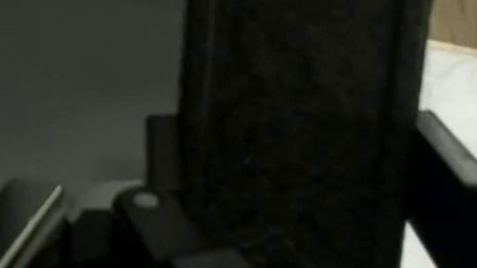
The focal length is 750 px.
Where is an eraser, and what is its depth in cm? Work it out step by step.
Location: (314, 62)
Edge pixels: (179, 90), (417, 111)
Span in the image = √((417 - 179)² + (111 - 90)²) = 239 px
Actual span ≈ 5.1 cm
Depth = focal length · actual span / span in the image = 750 · 5.1 / 239 = 16.0 cm
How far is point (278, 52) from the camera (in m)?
0.161
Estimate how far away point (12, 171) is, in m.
0.394
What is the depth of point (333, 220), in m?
0.160
